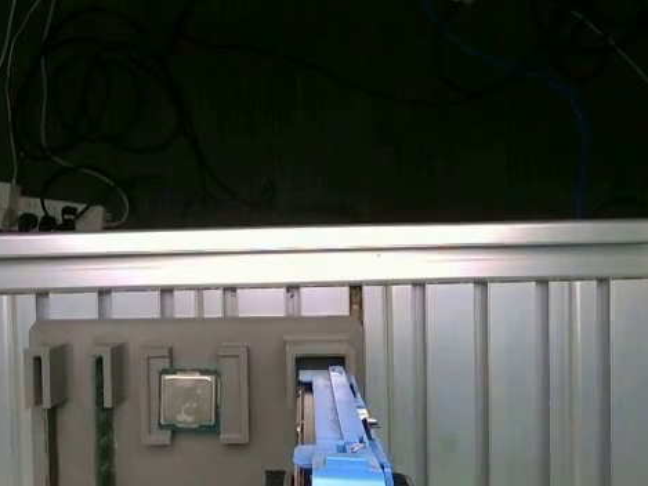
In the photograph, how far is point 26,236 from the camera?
1.114 ft

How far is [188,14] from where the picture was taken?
3.925ft

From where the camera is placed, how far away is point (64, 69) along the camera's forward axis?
3.884ft

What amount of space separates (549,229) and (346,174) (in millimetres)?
862

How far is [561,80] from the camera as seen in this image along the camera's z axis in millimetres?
1230

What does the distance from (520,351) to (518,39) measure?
105.7 centimetres

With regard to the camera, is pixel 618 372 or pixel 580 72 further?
pixel 580 72

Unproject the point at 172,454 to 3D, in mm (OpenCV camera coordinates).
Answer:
(-94, 131, 325)

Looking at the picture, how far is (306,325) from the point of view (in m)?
0.335

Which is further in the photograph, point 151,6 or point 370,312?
point 151,6

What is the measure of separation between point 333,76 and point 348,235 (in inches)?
36.48

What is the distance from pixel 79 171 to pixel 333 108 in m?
0.566

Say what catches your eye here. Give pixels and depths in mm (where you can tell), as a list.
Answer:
- disk (337, 421): 172 mm
- grey holder tray (256, 477)
- processor chip (188, 398): 318 mm

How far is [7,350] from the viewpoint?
13.20 inches

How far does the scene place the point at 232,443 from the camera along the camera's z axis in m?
0.327

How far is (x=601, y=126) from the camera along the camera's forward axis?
48.47 inches

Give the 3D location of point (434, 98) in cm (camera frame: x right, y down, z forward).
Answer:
(23.8, -31.1, 121.6)

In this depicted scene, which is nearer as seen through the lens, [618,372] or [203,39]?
[618,372]
